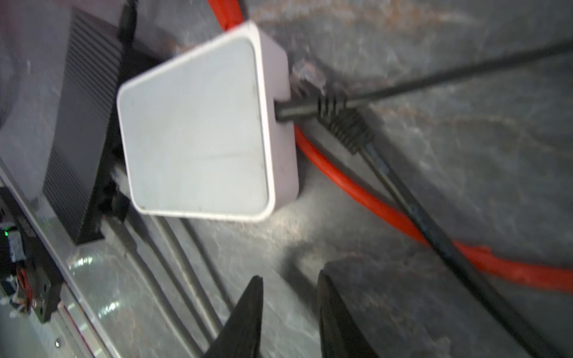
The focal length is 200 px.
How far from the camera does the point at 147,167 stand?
10.9 centimetres

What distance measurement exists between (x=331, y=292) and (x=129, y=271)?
0.585ft

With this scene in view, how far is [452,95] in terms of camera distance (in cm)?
7.3

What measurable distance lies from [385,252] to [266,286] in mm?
65

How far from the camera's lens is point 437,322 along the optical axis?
79 millimetres

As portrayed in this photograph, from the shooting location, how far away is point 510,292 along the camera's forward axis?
0.228ft

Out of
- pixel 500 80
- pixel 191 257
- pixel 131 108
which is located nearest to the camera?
pixel 500 80

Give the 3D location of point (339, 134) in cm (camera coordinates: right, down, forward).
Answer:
(2.0, -1.4, 8.0)

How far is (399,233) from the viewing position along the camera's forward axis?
0.083 m

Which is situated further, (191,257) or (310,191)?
(191,257)

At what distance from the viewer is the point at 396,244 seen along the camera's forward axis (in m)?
0.084

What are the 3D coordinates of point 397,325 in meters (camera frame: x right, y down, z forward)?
(0.046, 0.061, 0.085)

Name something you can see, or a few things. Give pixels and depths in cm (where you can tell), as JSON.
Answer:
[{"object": "orange cable", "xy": [356, 186]}, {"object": "black box", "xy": [83, 123], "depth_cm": 13.4}, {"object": "white switch", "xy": [198, 129], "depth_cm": 8.9}, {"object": "thicker black cable", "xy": [431, 224]}]

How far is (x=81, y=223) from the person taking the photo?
0.143 meters

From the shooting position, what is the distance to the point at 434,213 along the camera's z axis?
0.077 meters

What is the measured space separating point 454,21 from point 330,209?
3.17 inches
